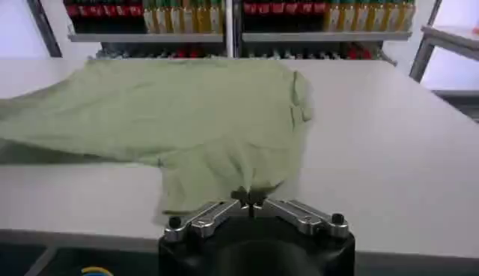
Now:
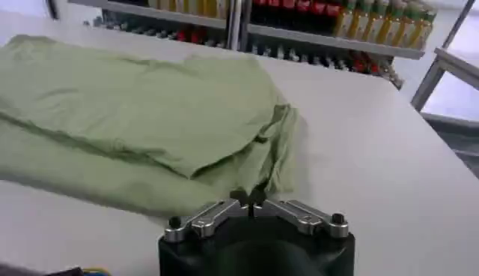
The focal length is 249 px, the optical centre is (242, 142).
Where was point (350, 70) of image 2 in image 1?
[345, 59]
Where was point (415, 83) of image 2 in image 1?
[408, 64]
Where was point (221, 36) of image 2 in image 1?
[218, 49]
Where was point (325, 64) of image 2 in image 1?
[320, 58]
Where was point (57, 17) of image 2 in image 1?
[61, 56]
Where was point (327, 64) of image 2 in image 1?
[322, 58]
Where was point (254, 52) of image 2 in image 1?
[251, 58]
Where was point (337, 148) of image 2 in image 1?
[357, 123]
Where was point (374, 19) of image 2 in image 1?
[360, 10]
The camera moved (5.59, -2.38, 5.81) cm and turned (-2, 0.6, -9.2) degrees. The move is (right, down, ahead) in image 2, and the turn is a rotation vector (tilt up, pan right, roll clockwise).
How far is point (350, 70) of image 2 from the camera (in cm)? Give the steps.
Match in image 1: (345, 59)
Lens distortion: small
Corrected for the turn = (345, 59) rotated by (2, -0.6, 9.2) degrees = (356, 67)
Shift in x = 356 - 350 = 6 px, too small to triangulate
Estimated depth ~ 132.9 cm
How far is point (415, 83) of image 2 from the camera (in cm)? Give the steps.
Match in image 1: (408, 64)
Lens distortion: small
Corrected for the turn = (408, 64) rotated by (2, -0.6, 9.2) degrees = (417, 83)
Shift in x = 417 - 415 = 2 px, too small to triangulate
Estimated depth ~ 172.5 cm
